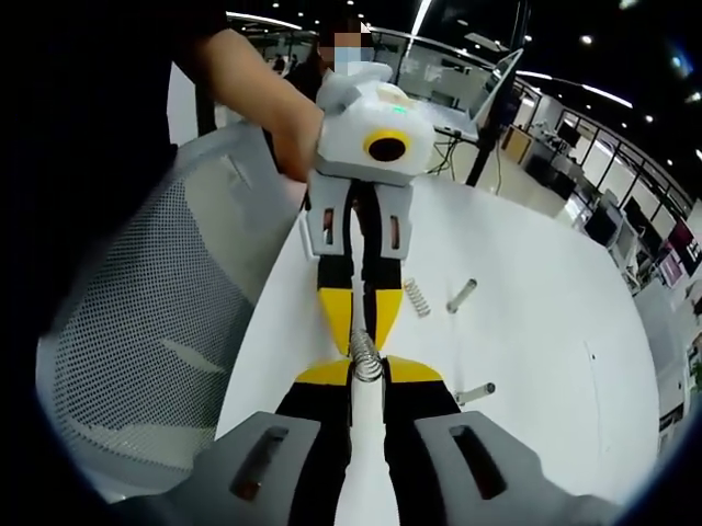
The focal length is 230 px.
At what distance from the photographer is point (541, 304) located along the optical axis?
1.043 ft

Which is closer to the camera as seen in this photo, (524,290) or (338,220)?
(338,220)

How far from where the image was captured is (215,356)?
198 millimetres

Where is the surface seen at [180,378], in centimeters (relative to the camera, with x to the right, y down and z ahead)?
(-17.2, 11.4, 15.0)

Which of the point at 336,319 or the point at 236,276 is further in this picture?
the point at 236,276

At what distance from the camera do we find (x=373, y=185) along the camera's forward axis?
0.165 metres

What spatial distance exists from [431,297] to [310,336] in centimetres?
16.2

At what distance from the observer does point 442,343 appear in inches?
9.84

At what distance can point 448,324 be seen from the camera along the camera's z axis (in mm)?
268

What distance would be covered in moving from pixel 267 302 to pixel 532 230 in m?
0.622

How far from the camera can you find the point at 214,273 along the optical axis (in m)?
0.214

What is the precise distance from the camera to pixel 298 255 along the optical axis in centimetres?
30.5

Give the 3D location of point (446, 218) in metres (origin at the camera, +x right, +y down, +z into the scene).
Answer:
(0.169, -0.079, 0.431)

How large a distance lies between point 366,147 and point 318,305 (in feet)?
0.618

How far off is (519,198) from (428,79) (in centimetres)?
355.9

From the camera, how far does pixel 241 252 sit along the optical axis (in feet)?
0.832

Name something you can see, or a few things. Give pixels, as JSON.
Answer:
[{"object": "grey mesh chair", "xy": [144, 330]}]

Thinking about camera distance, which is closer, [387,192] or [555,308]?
[387,192]
